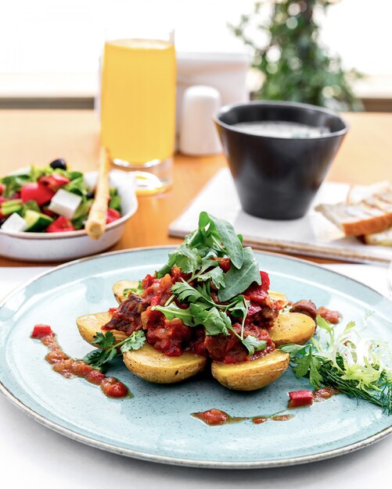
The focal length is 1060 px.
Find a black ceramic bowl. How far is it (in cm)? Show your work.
Position in the image: (278, 158)
Endpoints: (275, 219), (281, 101)
Size in the image = √((281 - 275)² + (219 - 101)²) = 118 px
Real size ≈ 10.1 cm
Depth = focal length · real size / size in the image = 1060 · 10.1 / 118 = 90.7 cm
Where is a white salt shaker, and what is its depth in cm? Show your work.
Position in the image: (199, 121)
Endpoints: (198, 155), (201, 85)
Size in the image = √((201 - 198)² + (155 - 85)²) = 70 px
Real size ≈ 7.4 cm
Depth = focal length · real size / size in the image = 1060 · 7.4 / 70 = 112.1 cm
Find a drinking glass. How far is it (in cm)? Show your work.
Position in the image: (140, 106)
Endpoints: (135, 36), (145, 192)
Size in the image = √((145 - 135)² + (192 - 36)²) = 156 px
Real size ≈ 14.5 cm
Depth = focal length · real size / size in the image = 1060 · 14.5 / 156 = 98.5 cm
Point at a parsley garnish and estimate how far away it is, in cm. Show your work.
Position in the image: (113, 347)
Endpoints: (85, 358), (145, 336)
Size in the image = √((145 - 85)² + (358 - 336)²) = 64 px
Real size ≈ 3.9 cm
Depth = focal length · real size / size in the image = 1060 · 3.9 / 64 = 64.6 cm
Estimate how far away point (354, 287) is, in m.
0.75
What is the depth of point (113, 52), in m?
0.97
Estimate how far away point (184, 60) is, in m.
1.13
